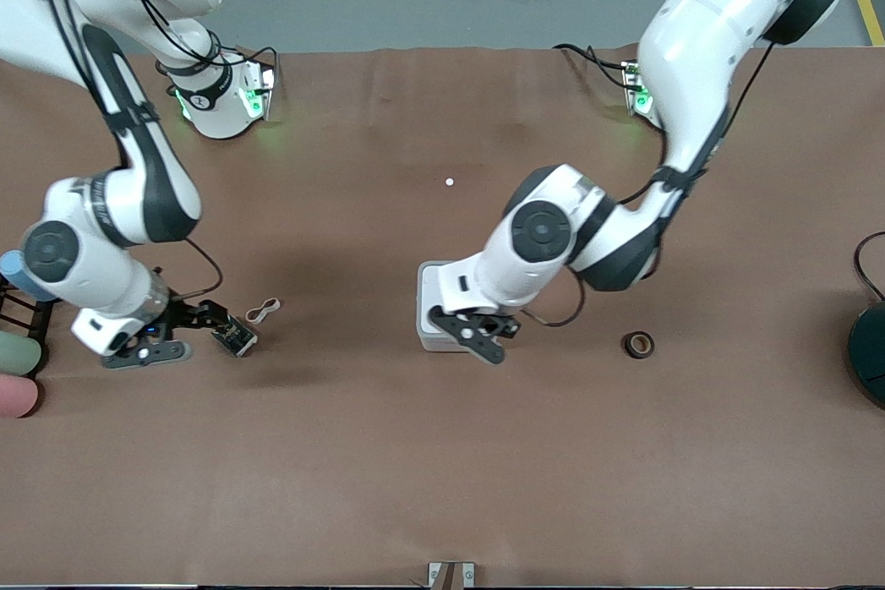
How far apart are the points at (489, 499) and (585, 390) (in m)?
0.275
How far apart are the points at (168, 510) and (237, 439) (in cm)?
16.5
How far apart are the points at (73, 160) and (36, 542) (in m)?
0.833
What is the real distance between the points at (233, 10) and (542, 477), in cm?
255.3
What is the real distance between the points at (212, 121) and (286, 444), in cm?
74.3
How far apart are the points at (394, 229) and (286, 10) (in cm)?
189.3
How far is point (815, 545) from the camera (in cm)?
97.2
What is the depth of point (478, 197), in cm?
123.4
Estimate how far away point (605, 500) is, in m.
1.005
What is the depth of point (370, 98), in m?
1.330
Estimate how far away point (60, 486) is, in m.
1.034
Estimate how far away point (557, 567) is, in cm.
96.8
